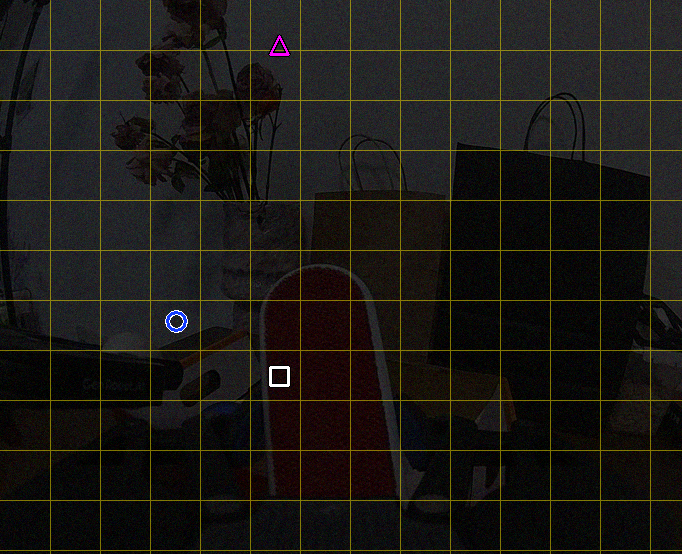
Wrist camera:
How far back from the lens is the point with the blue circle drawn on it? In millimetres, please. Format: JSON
{"estimate_mm": 770}
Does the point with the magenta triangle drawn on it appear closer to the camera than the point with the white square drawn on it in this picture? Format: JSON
{"estimate": false}
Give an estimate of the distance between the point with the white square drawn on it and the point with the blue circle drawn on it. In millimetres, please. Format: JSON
{"estimate_mm": 740}
